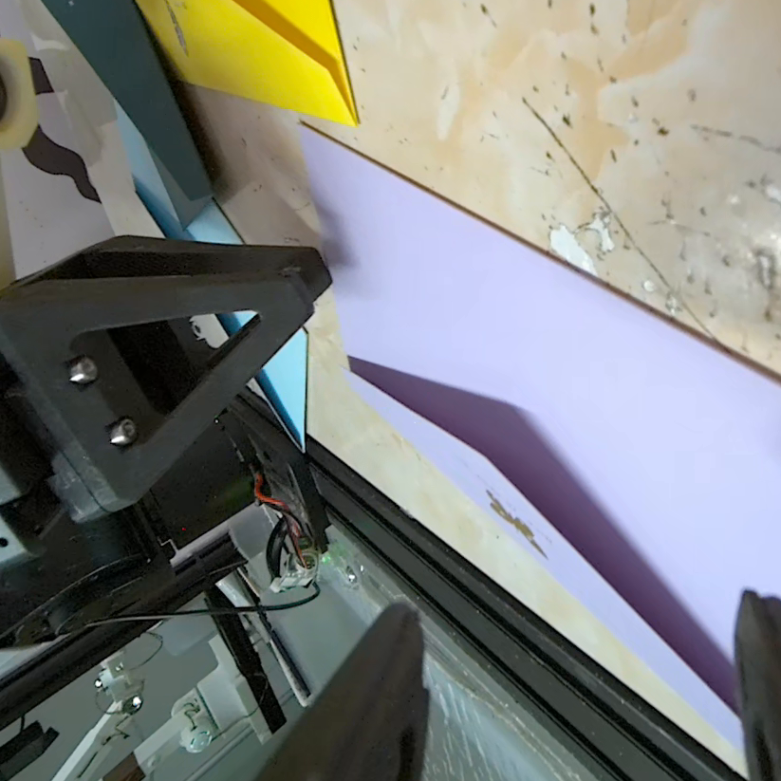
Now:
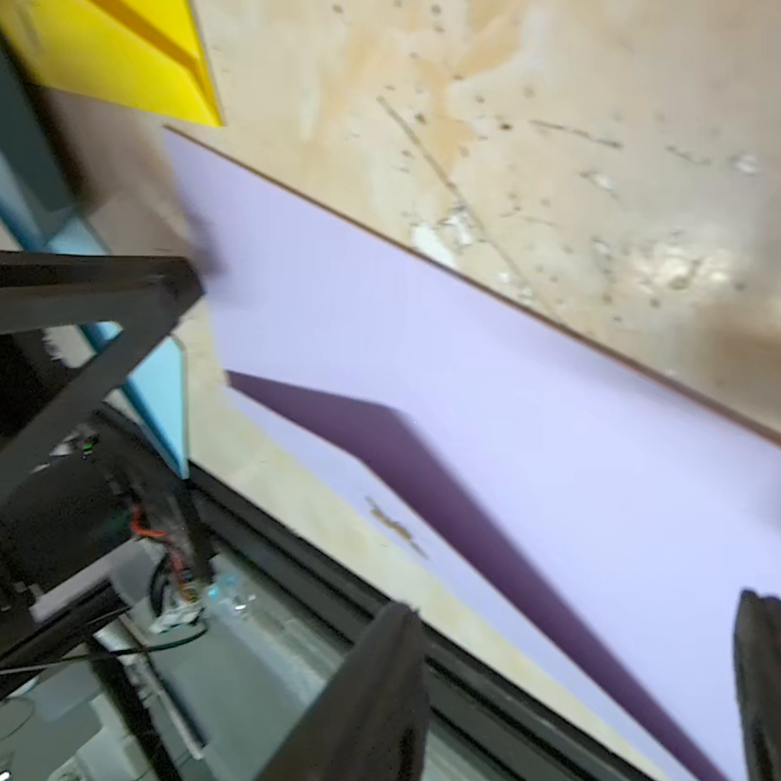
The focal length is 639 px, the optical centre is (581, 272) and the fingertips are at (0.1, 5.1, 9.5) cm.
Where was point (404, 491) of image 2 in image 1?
[527, 489]
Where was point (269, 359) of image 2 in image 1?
[391, 348]
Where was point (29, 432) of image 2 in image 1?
[182, 411]
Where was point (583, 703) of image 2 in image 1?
[697, 713]
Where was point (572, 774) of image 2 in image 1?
out of view
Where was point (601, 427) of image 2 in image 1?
[749, 446]
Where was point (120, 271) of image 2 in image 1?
[258, 262]
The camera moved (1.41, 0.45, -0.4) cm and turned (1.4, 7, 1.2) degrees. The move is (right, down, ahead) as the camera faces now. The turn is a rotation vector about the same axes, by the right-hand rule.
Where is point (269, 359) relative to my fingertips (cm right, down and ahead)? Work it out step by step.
Same point in image 1: (391, 348)
Lens distortion: small
With the camera's turn undone = (391, 348) rotated by (-1.4, -7, -1.2) degrees = (303, 373)
Disparity in x = 303 - 269 = 34 px
Pixels from centre = 303 - 581 = -278 px
Depth = (focal length * move right - pixels from centre * move ahead) / disparity = (639 * 1.41 - (-278) * (-0.4)) / 34 = (900.99 - 111.2) / 34 = 789.79 / 34 = 23.2 cm
Right of the camera: about -11.3 cm
Down from the camera: about 3.0 cm
Offset = (right, down, depth) - fingertips = (-11.3, 3.0, 23.2) - (0.1, 5.1, 9.5) = (-11.4, -2.1, 13.7) cm
If I closed now, would that point be between the fingertips? no
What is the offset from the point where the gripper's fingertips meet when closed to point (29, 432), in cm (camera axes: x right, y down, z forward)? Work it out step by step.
Same point in image 1: (182, 411)
Lens distortion: small
With the camera's turn undone = (182, 411) rotated by (-1.4, -7, -1.2) degrees = (64, 451)
Disparity in x = 64 - 29 = 35 px
Pixels from centre = 64 - 581 = -517 px
Depth = (focal length * move right - pixels from centre * move ahead) / disparity = (639 * 1.41 - (-517) * (-0.4)) / 35 = (900.99 - 206.8) / 35 = 694.19 / 35 = 19.8 cm
Right of the camera: about -17.1 cm
Down from the camera: about 4.7 cm
Offset = (right, down, depth) - fingertips = (-17.1, 4.7, 19.8) - (0.1, 5.1, 9.5) = (-17.2, -0.4, 10.3) cm
If I closed now, would that point be between the fingertips? no
